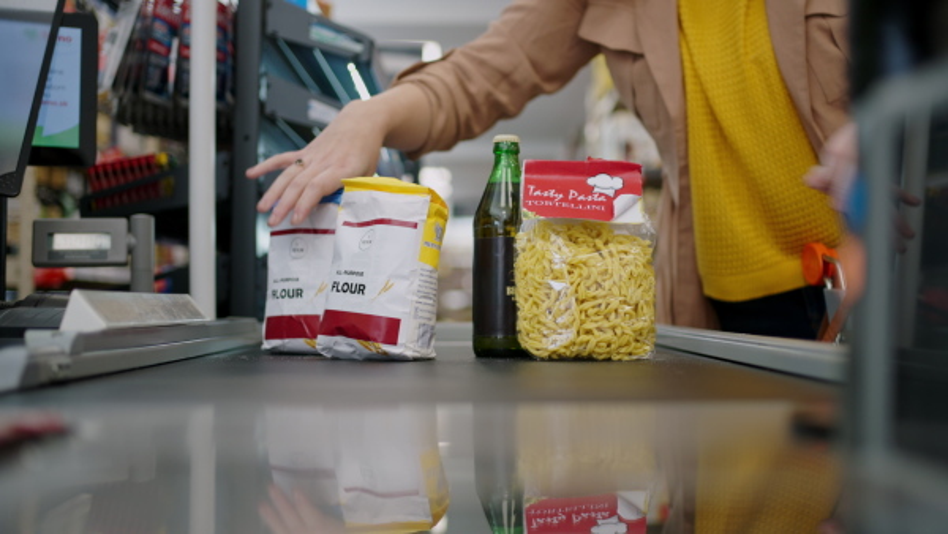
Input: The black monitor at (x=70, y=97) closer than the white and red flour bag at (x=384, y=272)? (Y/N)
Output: N
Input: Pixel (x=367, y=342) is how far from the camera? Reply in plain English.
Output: Roughly 1170 millimetres.
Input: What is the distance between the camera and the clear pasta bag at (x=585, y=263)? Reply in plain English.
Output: The clear pasta bag at (x=585, y=263) sits about 1154 millimetres away.
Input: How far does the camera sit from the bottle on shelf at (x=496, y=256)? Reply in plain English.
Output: Estimated at 1230 millimetres.
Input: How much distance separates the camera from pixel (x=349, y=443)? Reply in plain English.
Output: Close to 789 millimetres.
